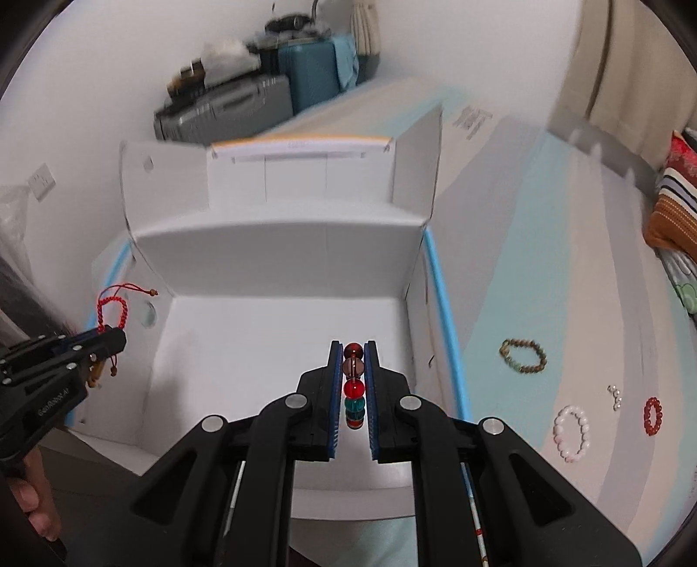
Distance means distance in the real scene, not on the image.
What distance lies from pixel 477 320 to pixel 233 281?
1.009 ft

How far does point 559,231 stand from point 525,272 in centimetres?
20.6

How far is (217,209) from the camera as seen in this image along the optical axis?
44.4 centimetres

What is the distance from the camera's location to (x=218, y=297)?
12.93 inches

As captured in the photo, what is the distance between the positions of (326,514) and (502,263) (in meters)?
0.412

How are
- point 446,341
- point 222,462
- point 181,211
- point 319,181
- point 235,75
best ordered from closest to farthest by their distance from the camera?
point 222,462 < point 446,341 < point 181,211 < point 319,181 < point 235,75

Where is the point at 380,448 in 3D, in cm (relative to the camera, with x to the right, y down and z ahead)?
(0.6, 4.3, 6.1)

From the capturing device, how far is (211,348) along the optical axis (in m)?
0.287

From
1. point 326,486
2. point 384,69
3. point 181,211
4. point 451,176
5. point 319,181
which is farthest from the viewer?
point 384,69

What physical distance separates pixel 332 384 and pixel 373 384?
0.014 meters

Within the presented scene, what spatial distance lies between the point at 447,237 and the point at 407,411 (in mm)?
378

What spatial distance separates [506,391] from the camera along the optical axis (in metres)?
0.258

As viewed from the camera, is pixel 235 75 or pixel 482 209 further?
pixel 235 75

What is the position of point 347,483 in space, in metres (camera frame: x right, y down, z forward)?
(-0.008, 0.192, 0.208)

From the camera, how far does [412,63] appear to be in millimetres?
875

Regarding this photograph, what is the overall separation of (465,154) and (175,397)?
0.787 metres

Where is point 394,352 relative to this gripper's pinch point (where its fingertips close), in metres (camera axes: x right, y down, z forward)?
(0.043, 0.040, 0.163)

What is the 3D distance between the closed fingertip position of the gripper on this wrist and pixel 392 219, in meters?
0.153

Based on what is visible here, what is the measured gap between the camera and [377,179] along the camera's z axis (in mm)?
441

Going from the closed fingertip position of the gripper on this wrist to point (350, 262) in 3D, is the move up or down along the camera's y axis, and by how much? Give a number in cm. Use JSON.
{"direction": "up", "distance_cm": 5.9}

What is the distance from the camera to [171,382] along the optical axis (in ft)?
0.838

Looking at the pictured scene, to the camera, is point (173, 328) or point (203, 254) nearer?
point (203, 254)

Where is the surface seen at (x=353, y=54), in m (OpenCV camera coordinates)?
(-0.007, -0.967, 0.827)

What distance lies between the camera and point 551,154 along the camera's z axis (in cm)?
65.6

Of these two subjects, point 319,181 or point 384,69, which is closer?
point 319,181

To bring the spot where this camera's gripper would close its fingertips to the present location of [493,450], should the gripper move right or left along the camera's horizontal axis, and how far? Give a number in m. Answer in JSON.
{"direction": "right", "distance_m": 0.033}

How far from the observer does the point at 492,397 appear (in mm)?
255
